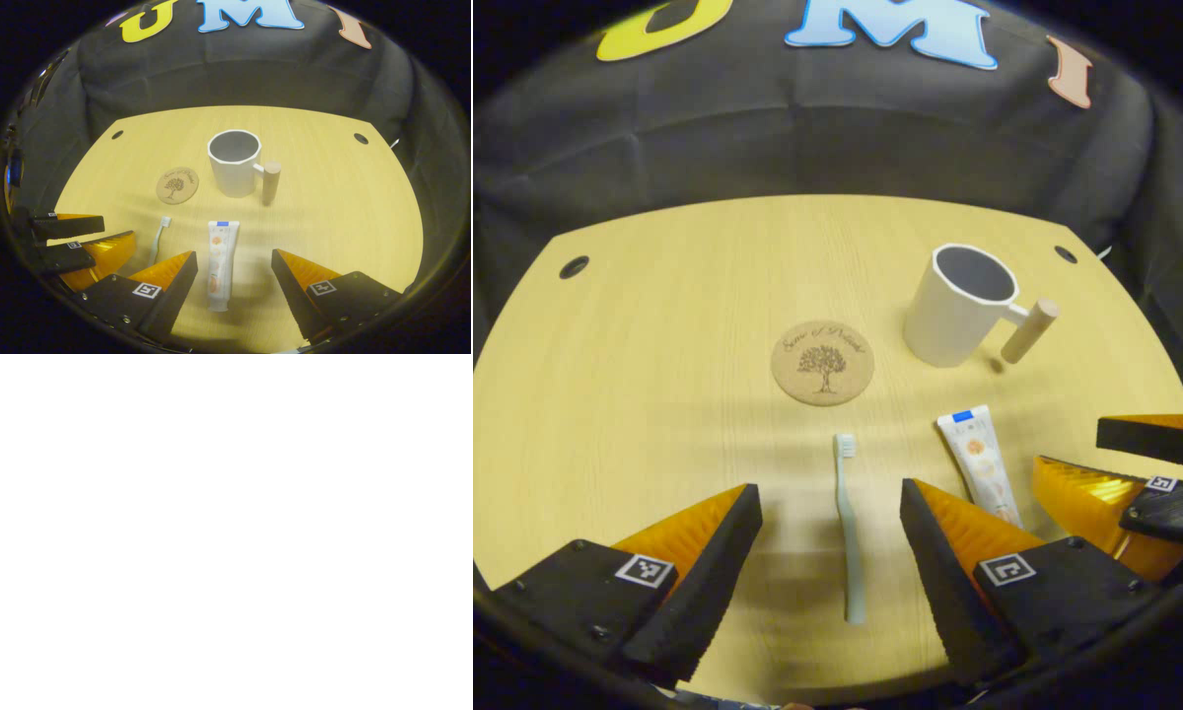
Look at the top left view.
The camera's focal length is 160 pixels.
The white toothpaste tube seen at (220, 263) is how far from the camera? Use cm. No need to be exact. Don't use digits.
eighteen centimetres
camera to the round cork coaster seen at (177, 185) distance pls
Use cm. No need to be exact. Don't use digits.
twenty-nine centimetres
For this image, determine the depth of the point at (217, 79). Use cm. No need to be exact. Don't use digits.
forty-two centimetres
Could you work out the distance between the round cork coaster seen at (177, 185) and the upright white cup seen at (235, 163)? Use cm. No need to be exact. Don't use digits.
fifteen centimetres
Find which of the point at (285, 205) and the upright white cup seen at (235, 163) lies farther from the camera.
the point at (285, 205)
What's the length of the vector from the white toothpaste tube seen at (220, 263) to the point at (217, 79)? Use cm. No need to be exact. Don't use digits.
fifty-five centimetres
